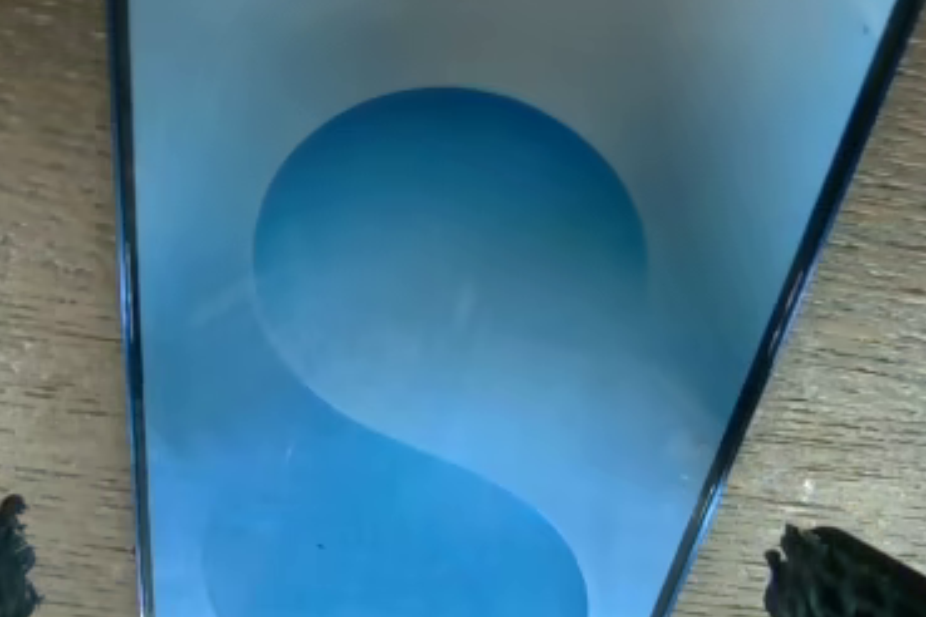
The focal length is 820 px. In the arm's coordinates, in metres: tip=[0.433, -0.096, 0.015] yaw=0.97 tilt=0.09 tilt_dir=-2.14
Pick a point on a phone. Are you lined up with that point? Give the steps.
Phone: pixel (508, 48)
Going straight down, the gripper lands at: (424, 459)
Offset right in the image ≈ 0.009 m
Offset up in the image ≈ 0.056 m
Image right, in the arm's axes = (cos(yaw), sin(yaw)) = (cos(0.97), sin(0.97)) = (0.565, 0.825)
Image up, in the arm's axes = (-sin(yaw), cos(yaw)) = (-0.825, 0.565)
Move = offset right * image right + offset up * image up = 0.009 * (0.565, 0.825) + 0.056 * (-0.825, 0.565) = (-0.041, 0.039) m
Goal = tip + move = (0.433, -0.096) + (-0.041, 0.039) = (0.392, -0.057) m
Distance to move = sqrt((-0.041)^2 + 0.039^2) = 0.057 m
Lined up (within 0.02 m)? 0.057 >= 0.02, so no
